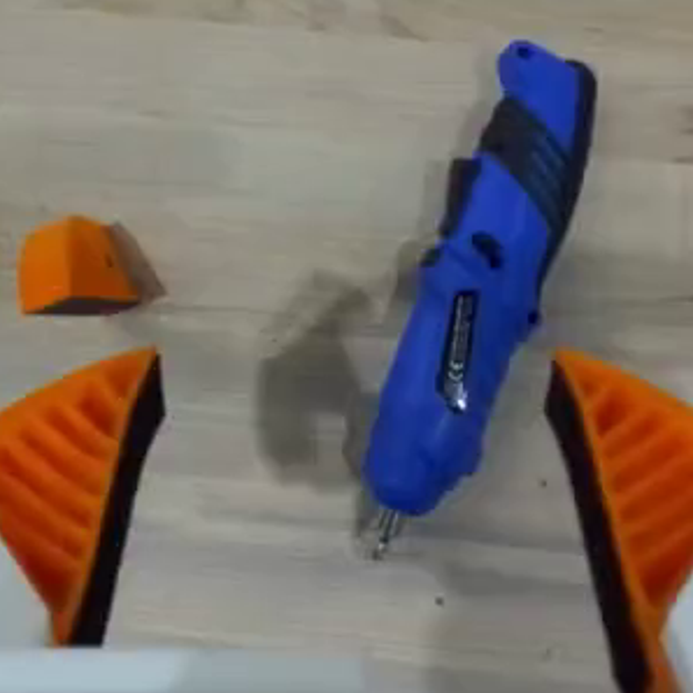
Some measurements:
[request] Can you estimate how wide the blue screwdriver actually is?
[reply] 5.0 cm
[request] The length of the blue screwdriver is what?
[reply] 20.0 cm
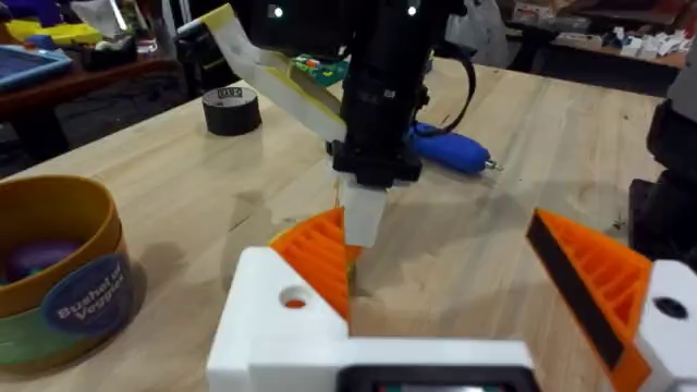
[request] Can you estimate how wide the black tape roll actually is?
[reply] 8.1 cm
